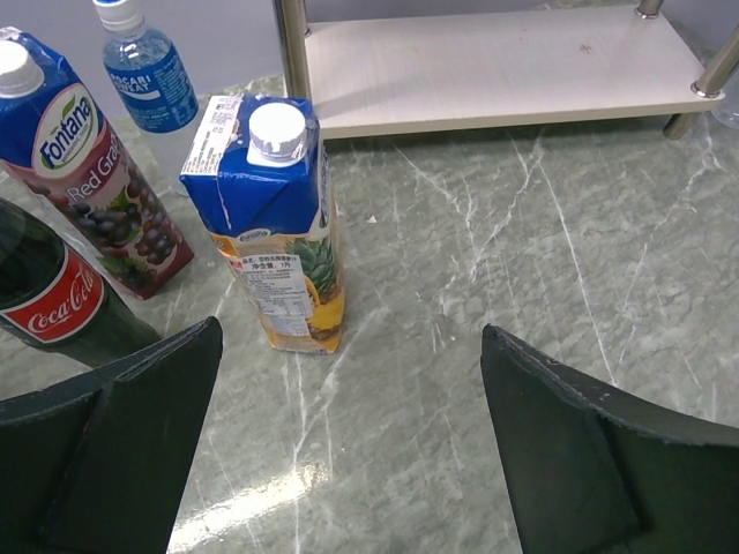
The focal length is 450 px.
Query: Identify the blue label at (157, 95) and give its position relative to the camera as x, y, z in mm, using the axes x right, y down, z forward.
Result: (-187, -164, 398)
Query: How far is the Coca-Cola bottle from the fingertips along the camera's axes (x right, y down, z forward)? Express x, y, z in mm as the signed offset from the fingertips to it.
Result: (-183, -2, 123)
